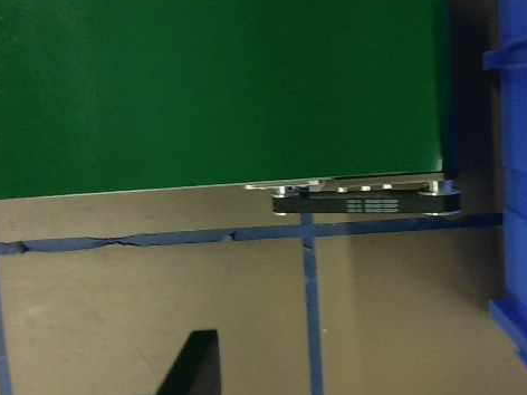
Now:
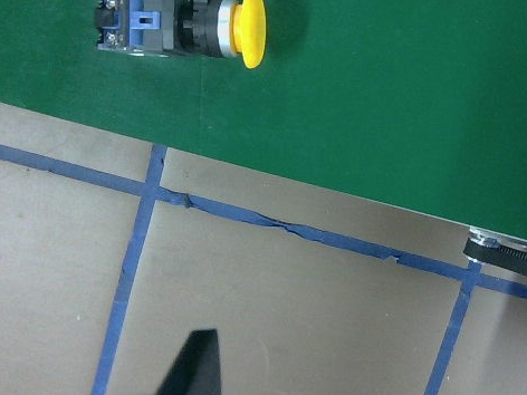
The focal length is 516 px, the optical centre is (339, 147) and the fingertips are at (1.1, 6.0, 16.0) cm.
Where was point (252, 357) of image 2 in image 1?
[138, 369]
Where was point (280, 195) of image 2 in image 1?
[102, 214]
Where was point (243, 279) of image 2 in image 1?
[101, 301]
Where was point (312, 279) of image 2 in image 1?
[163, 281]
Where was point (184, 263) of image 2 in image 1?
[42, 304]
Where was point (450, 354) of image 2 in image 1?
[318, 307]
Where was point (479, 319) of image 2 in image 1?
[332, 267]
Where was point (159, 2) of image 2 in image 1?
out of view
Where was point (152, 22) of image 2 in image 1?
out of view
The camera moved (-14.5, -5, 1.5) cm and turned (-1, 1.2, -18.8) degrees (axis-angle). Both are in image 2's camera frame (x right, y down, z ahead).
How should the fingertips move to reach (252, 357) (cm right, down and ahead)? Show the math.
Same point in image 1: (138, 369)
Lens distortion: small
Corrected for the turn = (138, 369) rotated by (1, -1.2, 18.8) degrees = (67, 282)
Shift in x = 67 − 252 = -185 px
Pixels from centre = 67 − 339 = -272 px
Depth = (focal length × move right − pixels from centre × move ahead) / shift = (516 × (-14.5) − (-272) × 1.5) / (-185) = (-7482 − (-408)) / (-185) = -7074 / (-185) = 38.2 cm
Right of the camera = (x − centre x) × depth / focal length = (252 − 339) × 38.2 / 516 = -6.4 cm
Down from the camera = (y − centre y) × depth / focal length = (357 − 147) × 38.2 / 516 = 15.5 cm
From the fingertips = (right, down, depth) − fingertips = (-6.4, 15.5, 38.2) − (1.1, 6.0, 16.0) = (-7.5, 9.5, 22.2) cm
Is that point where the fingertips would close? no
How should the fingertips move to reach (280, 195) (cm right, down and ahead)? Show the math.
Same point in image 1: (102, 214)
Lens distortion: small
Corrected for the turn = (102, 214) rotated by (1, -1.2, 18.8) degrees = (82, 123)
Shift in x = 82 − 280 = -198 px
Pixels from centre = 82 − 339 = -257 px
Depth = (focal length × move right − pixels from centre × move ahead) / shift = (516 × (-14.5) − (-257) × 1.5) / (-198) = (-7482 − (-385.5)) / (-198) = -7096.5 / (-198) = 35.8 cm
Right of the camera = (x − centre x) × depth / focal length = (280 − 339) × 35.8 / 516 = -4.1 cm
Down from the camera = (y − centre y) × depth / focal length = (195 − 147) × 35.8 / 516 = 3.3 cm
From the fingertips = (right, down, depth) − fingertips = (-4.1, 3.3, 35.8) − (1.1, 6.0, 16.0) = (-5.2, -2.7, 19.8) cm
Is that point where the fingertips would close? no
